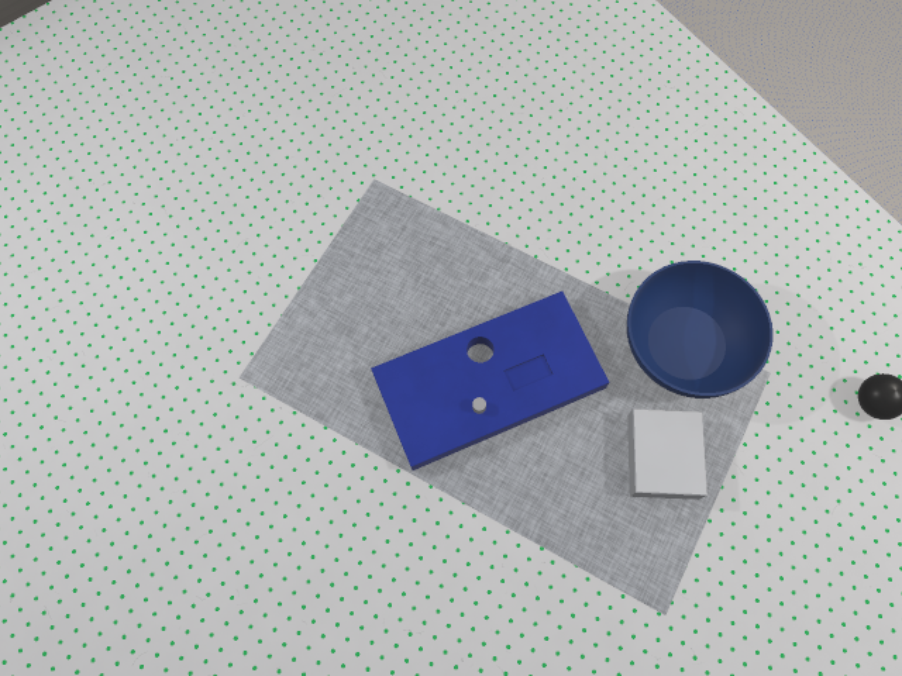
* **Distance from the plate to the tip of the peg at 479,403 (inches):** 0.5 in
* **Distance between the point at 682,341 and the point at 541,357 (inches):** 5.5 in
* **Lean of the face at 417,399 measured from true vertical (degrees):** 90 degrees
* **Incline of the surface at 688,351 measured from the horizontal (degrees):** 0 degrees
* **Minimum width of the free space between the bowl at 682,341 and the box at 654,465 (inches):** 0.5 in
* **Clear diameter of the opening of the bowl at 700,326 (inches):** 5.0 in
